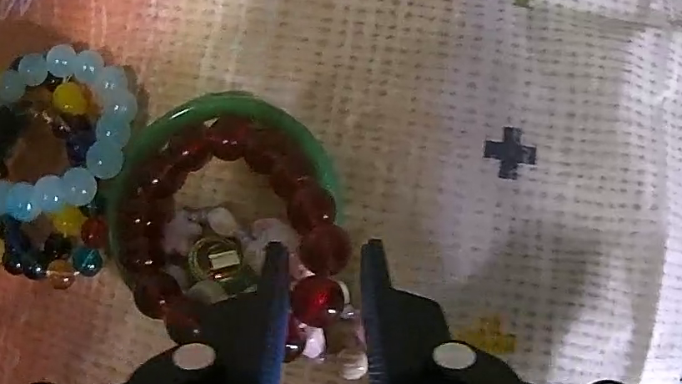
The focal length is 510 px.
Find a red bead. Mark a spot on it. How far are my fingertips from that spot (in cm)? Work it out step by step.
Where the fingertips would meet: at (336, 280), depth ≈ 12.9 cm
Red bead: at (326, 249), depth ≈ 12.7 cm
Forward = object depth - fingertip depth = 12.7 - 12.9 = -0.2 cm
Right of the fingertips ≈ -0.3 cm
Down from the fingertips ≈ -0.9 cm
Distance = √(forward² + right² + down²) = √((-0.2)² + (-0.3)² + (-0.9)²) = 1.0 cm
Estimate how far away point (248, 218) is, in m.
0.151
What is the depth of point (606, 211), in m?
0.138
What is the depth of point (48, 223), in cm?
15.1
